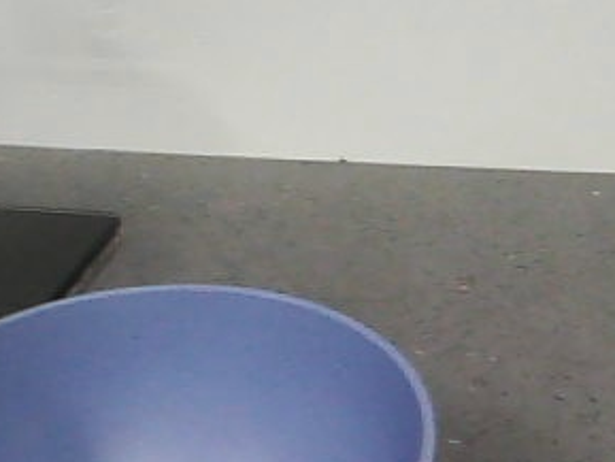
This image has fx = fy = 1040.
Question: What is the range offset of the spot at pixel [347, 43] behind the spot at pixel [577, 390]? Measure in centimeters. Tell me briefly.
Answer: 20.1 centimeters more distance.

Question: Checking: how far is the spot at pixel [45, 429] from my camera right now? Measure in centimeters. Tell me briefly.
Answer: Close to 31.7 centimeters.

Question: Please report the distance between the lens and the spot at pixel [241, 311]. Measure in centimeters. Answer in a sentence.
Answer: That's 32.6 centimeters.

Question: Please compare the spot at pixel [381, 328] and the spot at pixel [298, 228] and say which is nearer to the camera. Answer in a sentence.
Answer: The nearer one is the spot at pixel [381, 328].

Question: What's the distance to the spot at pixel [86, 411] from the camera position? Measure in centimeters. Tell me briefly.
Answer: Estimated at 32.4 centimeters.

